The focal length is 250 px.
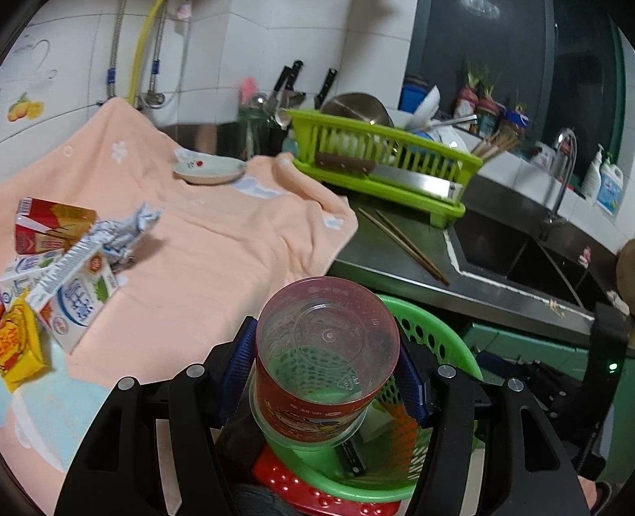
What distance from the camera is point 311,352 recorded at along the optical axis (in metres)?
0.087

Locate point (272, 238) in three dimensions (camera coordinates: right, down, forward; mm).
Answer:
(-61, -26, 335)

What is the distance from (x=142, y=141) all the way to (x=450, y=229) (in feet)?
2.400

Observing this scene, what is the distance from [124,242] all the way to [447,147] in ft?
1.738

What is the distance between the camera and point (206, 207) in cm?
40.4

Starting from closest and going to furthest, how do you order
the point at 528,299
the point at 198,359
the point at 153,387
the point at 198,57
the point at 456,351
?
the point at 153,387 < the point at 198,359 < the point at 456,351 < the point at 528,299 < the point at 198,57

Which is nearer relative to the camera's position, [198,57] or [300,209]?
[300,209]

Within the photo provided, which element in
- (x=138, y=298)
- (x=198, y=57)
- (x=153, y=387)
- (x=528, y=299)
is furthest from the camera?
(x=198, y=57)

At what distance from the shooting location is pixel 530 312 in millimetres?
314

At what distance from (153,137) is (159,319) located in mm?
477

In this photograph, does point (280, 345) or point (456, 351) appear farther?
point (456, 351)

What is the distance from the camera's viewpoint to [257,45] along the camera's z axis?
585 millimetres

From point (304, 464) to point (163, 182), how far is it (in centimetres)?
55.4

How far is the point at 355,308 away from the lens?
0.099 m

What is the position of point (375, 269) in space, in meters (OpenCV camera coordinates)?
(0.083, 0.016, 0.354)

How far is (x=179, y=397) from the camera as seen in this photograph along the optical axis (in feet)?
0.193

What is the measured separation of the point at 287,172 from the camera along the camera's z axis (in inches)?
20.06

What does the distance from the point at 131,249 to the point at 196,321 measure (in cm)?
12.2

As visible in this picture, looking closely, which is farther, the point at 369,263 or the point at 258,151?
the point at 258,151

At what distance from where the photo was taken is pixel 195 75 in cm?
52.7

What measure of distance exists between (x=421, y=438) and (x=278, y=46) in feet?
3.526

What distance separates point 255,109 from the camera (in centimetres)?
59.1

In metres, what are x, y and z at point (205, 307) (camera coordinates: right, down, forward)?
(-0.116, 0.051, 0.239)
